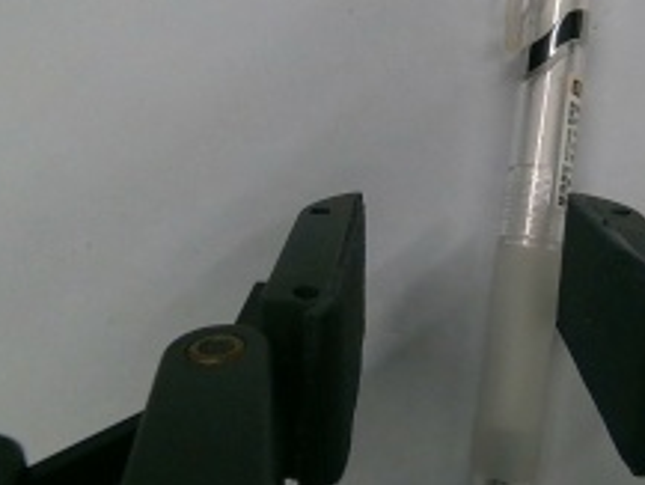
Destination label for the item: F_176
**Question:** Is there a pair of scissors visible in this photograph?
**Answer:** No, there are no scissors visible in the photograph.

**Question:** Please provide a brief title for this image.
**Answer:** Gripper Jaws Around a Clear Pen

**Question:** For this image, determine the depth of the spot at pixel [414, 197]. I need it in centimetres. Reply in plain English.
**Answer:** Maybe 12.2 cm.

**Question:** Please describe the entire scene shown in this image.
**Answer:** Two dark gripper jaws extend into view above a plain, pale surface. A transparent pen with a frosted section and a dark band lies between them, close to the right jaw.

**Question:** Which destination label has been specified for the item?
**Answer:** The specified destination label is F_176.

